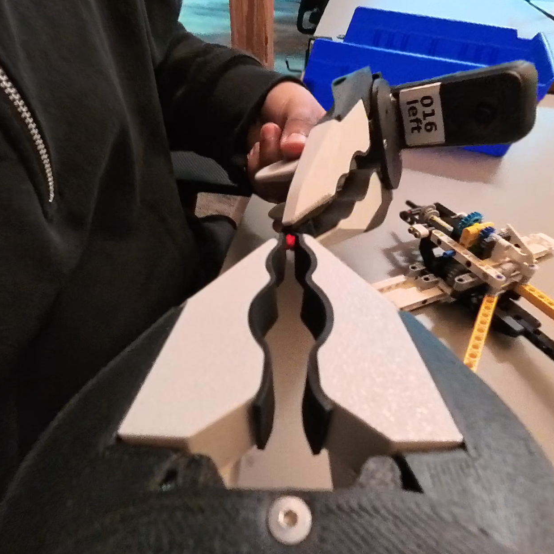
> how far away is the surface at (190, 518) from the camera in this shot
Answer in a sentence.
It's roughly 5 centimetres from the lens.
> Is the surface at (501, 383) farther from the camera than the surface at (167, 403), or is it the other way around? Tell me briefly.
The surface at (501, 383), by depth.
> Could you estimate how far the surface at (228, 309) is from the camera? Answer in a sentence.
I'd estimate 10 centimetres.
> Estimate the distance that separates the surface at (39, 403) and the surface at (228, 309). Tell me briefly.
Around 17 centimetres.
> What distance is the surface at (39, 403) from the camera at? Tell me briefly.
Maybe 21 centimetres.
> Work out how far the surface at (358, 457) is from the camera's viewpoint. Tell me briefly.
Maybe 7 centimetres.
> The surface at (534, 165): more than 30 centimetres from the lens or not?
Yes
